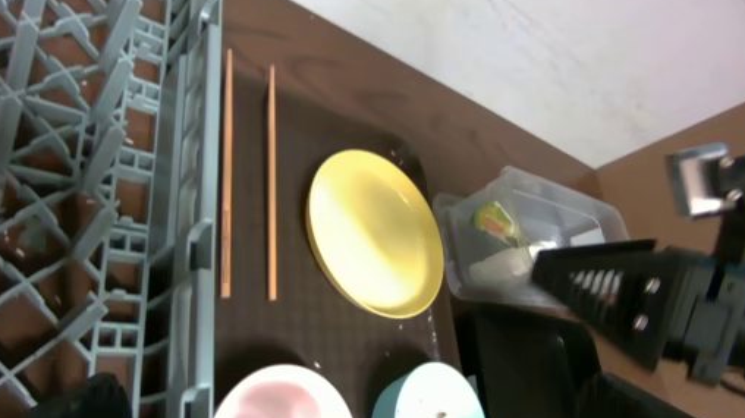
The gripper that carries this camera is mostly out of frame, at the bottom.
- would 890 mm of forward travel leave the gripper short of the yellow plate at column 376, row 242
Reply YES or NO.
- NO
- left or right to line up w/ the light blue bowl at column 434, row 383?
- right
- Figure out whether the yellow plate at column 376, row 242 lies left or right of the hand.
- right
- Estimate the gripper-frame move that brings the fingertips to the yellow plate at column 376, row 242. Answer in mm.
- right: 29 mm, down: 162 mm, forward: 379 mm
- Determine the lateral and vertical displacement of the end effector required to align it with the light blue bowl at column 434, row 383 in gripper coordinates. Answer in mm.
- right: 83 mm, down: 260 mm
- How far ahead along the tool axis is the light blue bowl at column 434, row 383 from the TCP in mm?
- 275 mm
